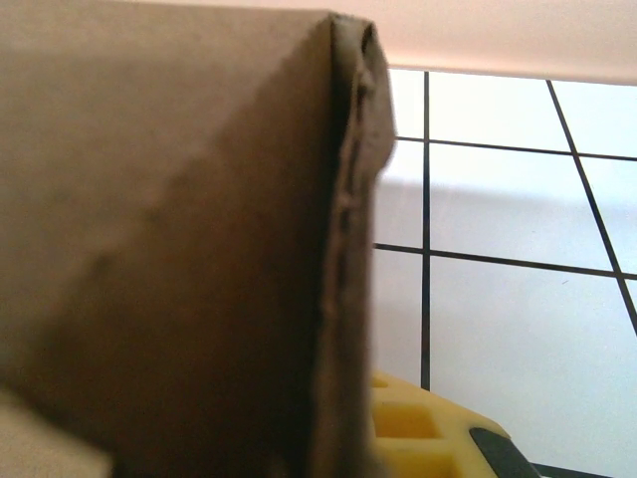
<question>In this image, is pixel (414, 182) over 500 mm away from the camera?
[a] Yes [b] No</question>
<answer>b</answer>
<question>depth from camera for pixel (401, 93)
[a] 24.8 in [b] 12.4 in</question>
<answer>b</answer>
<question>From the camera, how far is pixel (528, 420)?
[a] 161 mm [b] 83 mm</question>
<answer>a</answer>
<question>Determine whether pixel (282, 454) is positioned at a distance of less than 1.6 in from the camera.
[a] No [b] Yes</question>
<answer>a</answer>
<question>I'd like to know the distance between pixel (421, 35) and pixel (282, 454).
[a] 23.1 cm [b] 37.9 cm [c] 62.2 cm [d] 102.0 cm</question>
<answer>b</answer>
